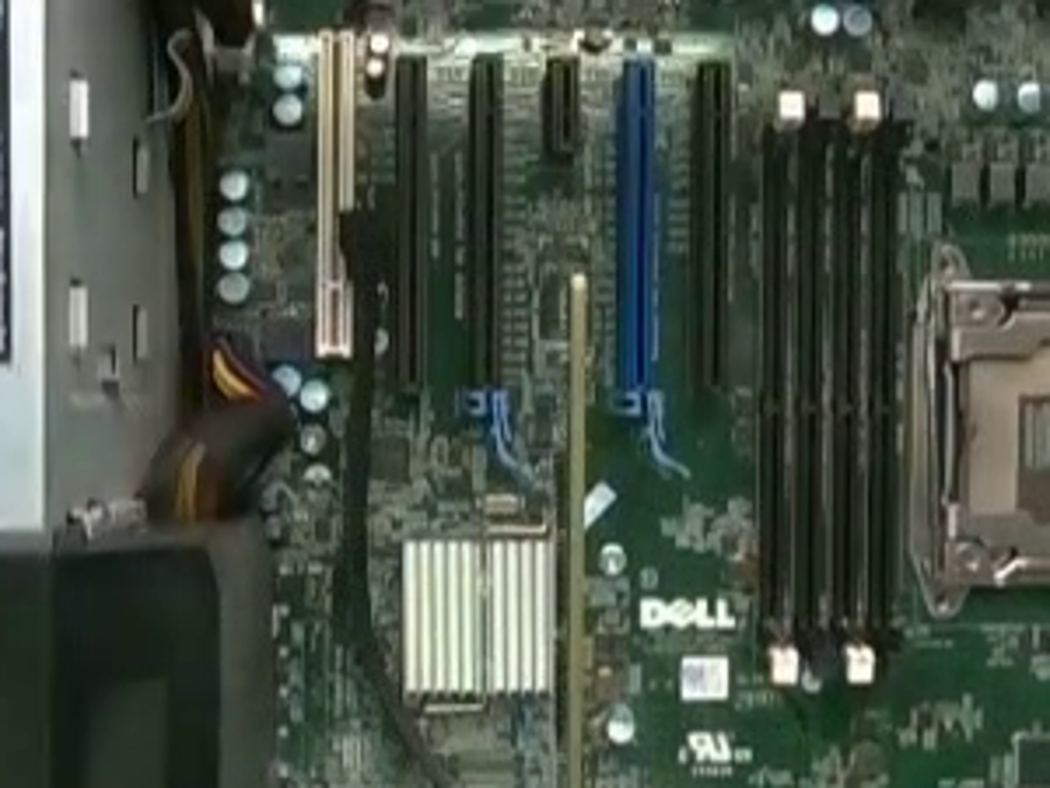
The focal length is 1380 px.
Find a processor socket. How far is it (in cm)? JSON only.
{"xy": [1041, 379], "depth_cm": 38.2}
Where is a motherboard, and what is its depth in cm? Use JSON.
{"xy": [971, 450], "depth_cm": 38.2}
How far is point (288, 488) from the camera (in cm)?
37.9
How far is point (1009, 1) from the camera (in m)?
0.383
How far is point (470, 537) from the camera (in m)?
0.380
